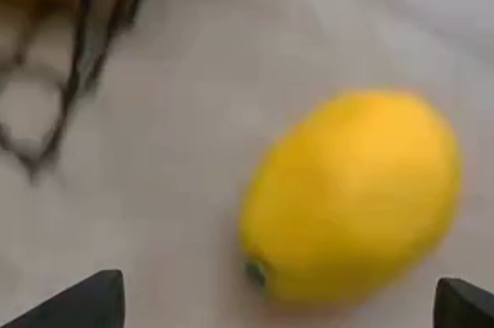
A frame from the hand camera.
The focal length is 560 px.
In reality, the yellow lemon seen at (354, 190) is 4.3 centimetres wide.
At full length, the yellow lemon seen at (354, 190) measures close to 6.3 centimetres.
